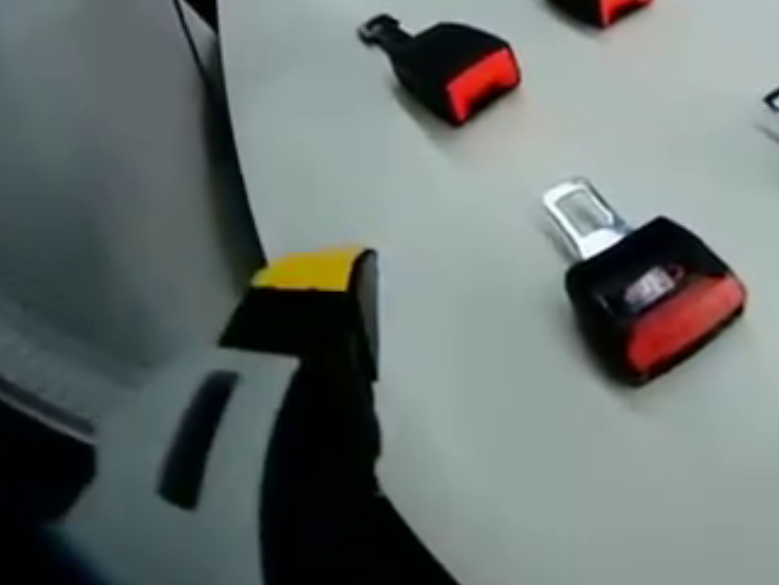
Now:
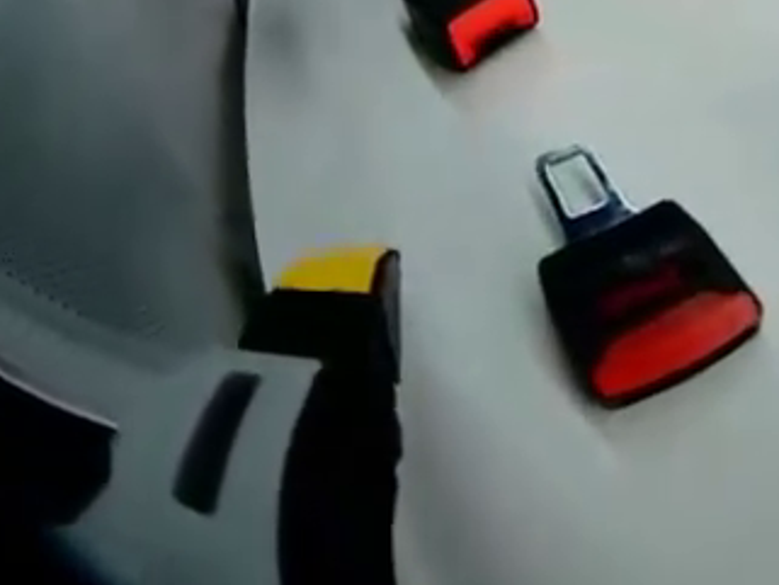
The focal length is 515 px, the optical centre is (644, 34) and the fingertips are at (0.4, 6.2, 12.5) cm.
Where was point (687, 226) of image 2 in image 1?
[682, 235]
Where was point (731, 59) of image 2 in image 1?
[690, 107]
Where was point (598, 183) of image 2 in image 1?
[601, 207]
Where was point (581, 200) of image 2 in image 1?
[587, 221]
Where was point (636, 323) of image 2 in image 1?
[655, 307]
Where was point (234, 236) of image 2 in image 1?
[242, 273]
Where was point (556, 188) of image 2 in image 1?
[563, 214]
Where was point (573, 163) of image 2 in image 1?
[576, 192]
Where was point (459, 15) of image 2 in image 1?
[456, 77]
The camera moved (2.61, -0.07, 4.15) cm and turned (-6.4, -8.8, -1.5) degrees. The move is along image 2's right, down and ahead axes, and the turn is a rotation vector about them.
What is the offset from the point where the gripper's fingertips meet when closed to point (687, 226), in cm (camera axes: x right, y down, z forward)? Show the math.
In image 1: (682, 235)
Lens distortion: small
With the camera's turn undone = (682, 235) rotated by (6.4, 8.8, 1.5) degrees = (756, 177)
Disparity in x = 756 − 687 = 69 px
Pixels from centre = 756 − 644 = 112 px
Depth = (focal length × move right − pixels from centre × move ahead) / disparity = (515 × 2.61 − 112 × 4.15) / 69 = (1344.15 − 464.8) / 69 = 879.35 / 69 = 12.7 cm
Right of the camera ≈ 1.1 cm
Down from the camera ≈ 5.0 cm
From the fingertips = (right, down, depth) − fingertips = (1.1, 5.0, 12.7) − (0.4, 6.2, 12.5) = (0.7, -1.2, 0.2) cm
Between the fingers? maybe
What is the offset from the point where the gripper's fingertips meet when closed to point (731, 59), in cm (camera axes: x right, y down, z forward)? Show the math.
In image 1: (690, 107)
Lens distortion: small
With the camera's turn undone = (690, 107) rotated by (6.4, 8.8, 1.5) degrees = (769, 52)
Disparity in x = 769 − 731 = 38 px
Pixels from centre = 769 − 644 = 125 px
Depth = (focal length × move right − pixels from centre × move ahead) / disparity = (515 × 2.61 − 125 × 4.15) / 38 = (1344.15 − 518.75) / 38 = 825.4 / 38 = 21.7 cm
Right of the camera = (x − centre x) × depth / focal length = (731 − 644) × 21.7 / 515 = 3.7 cm
Down from the camera = (y − centre y) × depth / focal length = (59 − 34) × 21.7 / 515 = 1.1 cm
From the fingertips = (right, down, depth) − fingertips = (3.7, 1.1, 21.7) − (0.4, 6.2, 12.5) = (3.3, -5.1, 9.2) cm
Between the fingers? no
